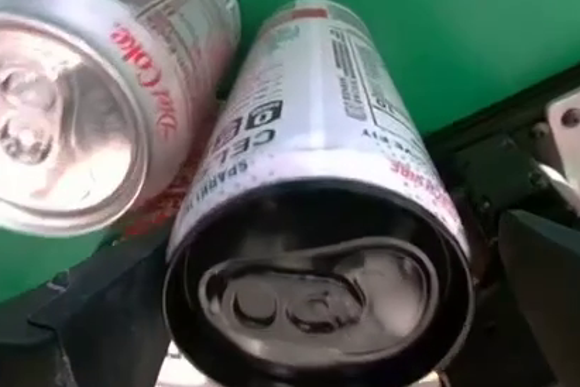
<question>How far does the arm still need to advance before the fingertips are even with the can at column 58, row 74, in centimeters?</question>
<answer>0.9</answer>
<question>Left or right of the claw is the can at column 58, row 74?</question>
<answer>left</answer>
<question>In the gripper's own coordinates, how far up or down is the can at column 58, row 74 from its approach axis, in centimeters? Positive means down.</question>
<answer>-3.7</answer>
